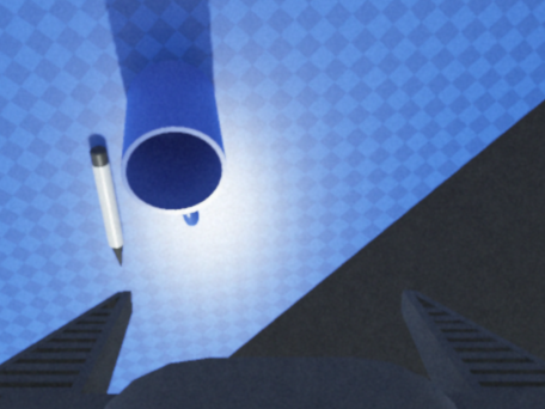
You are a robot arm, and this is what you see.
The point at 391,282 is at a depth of 920 millimetres.
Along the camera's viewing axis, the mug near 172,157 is 428 millimetres out.
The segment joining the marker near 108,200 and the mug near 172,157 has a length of 75 millimetres.
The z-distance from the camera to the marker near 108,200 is 463 millimetres.
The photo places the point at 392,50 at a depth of 438 millimetres.
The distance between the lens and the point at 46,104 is 418 millimetres.
